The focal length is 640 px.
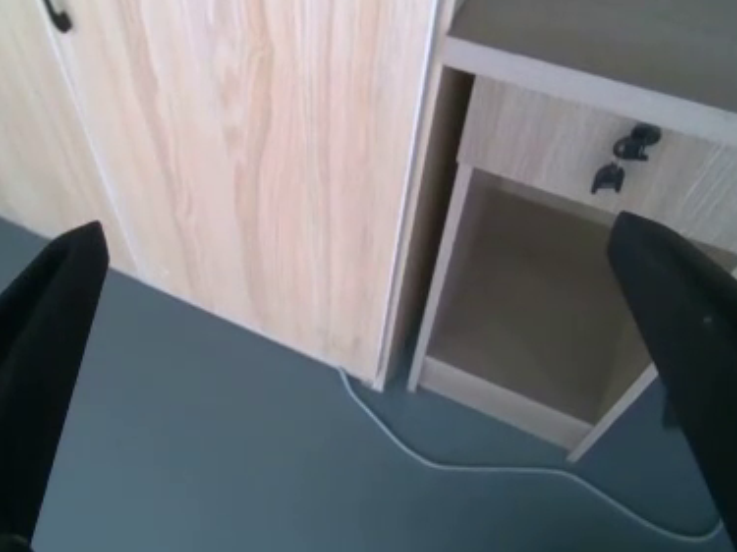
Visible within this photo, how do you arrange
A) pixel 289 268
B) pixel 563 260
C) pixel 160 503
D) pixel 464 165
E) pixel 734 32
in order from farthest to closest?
pixel 563 260
pixel 160 503
pixel 289 268
pixel 464 165
pixel 734 32

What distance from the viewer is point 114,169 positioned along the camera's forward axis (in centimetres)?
93.1

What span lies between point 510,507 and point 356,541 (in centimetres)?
25.0

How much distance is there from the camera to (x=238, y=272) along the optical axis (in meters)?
0.993

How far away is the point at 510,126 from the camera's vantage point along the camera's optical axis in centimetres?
60.9

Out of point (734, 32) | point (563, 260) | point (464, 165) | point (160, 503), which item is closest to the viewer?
point (734, 32)

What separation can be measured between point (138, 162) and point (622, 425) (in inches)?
35.35

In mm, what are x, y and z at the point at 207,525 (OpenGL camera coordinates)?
(-257, -399, -1017)

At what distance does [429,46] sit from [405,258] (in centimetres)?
30.7

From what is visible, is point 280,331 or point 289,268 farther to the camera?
point 280,331

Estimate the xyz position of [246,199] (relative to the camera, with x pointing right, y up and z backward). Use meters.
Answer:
(-0.159, 0.100, -0.837)

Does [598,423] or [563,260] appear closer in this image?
[598,423]

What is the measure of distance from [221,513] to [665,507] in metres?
0.702

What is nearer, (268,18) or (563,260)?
(268,18)

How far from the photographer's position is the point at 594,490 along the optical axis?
109.1cm

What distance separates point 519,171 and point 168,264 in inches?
26.02

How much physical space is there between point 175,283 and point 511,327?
58.0 centimetres

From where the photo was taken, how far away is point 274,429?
3.657 feet

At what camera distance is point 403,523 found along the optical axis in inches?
40.94

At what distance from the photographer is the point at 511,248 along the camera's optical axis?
46.91 inches

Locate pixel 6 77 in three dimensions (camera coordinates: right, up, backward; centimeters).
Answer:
(-51.7, 28.5, -87.2)

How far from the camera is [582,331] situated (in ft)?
3.615

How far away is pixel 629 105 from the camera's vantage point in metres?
0.529
